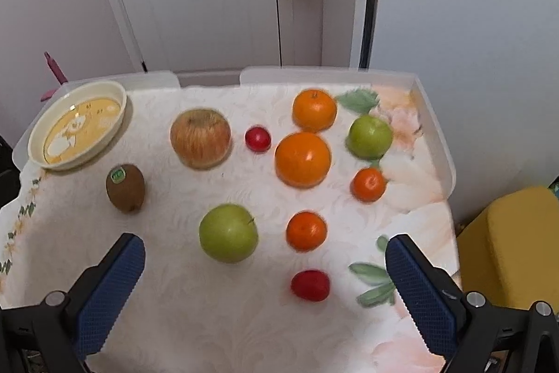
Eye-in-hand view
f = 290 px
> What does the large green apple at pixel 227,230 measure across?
5 centimetres
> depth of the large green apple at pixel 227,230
24 centimetres
